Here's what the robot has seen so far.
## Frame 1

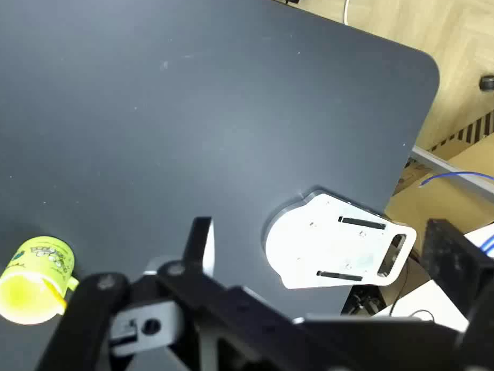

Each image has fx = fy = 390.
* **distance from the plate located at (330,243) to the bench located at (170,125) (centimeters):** 34.7
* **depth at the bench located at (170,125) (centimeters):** 57.4
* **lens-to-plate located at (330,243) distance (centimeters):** 70.0
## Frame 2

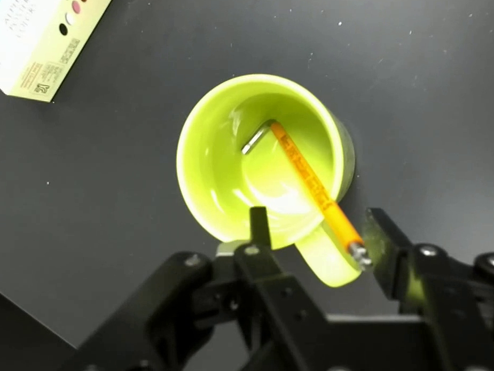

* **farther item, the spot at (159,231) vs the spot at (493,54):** spot at (159,231)
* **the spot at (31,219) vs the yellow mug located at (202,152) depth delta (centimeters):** 15.1
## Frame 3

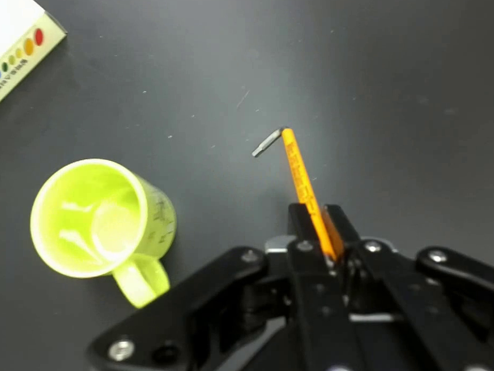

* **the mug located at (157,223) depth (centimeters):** 30.9
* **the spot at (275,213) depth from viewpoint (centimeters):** 37.3
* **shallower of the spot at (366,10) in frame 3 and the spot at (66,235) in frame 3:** spot at (66,235) in frame 3
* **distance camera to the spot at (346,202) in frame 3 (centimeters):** 37.1
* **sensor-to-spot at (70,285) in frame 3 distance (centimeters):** 37.4
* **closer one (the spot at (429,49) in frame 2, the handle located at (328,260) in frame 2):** handle located at (328,260) in frame 2
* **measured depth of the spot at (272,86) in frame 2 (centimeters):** 19.1
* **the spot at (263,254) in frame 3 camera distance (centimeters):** 12.3
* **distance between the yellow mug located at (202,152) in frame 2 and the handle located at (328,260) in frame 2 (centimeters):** 8.9
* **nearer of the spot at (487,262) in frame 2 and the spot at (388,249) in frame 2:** spot at (487,262) in frame 2
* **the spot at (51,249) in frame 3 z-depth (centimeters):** 28.6
